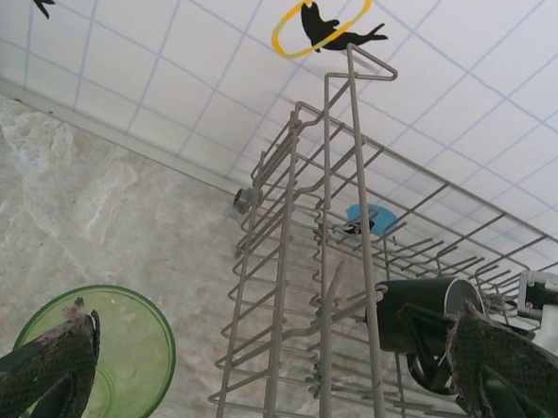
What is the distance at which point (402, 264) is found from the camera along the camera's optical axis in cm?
60.1

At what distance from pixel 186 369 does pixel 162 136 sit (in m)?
0.299

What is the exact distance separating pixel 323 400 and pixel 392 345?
252mm

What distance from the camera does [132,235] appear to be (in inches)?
15.78

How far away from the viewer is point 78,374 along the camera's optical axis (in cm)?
8.5

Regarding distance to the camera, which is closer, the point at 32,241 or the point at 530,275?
the point at 530,275

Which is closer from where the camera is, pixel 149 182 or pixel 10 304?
pixel 10 304

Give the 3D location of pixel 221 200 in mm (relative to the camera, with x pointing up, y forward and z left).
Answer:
(11, 491, 76)

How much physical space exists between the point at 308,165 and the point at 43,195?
0.314 metres

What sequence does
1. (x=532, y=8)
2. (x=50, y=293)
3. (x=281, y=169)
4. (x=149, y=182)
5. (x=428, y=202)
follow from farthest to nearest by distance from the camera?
1. (x=428, y=202)
2. (x=281, y=169)
3. (x=149, y=182)
4. (x=532, y=8)
5. (x=50, y=293)

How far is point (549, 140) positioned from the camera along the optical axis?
45.7 cm

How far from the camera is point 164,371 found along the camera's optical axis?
0.708ft

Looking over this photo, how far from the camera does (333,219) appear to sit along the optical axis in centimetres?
58.0

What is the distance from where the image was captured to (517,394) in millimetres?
74

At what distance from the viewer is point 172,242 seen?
420mm

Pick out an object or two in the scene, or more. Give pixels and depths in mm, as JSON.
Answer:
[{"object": "tines", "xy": [372, 321], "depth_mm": 181}]

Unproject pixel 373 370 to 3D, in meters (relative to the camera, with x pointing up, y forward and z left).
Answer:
(-0.072, 0.166, -0.042)

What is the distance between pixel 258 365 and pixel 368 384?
14.6cm
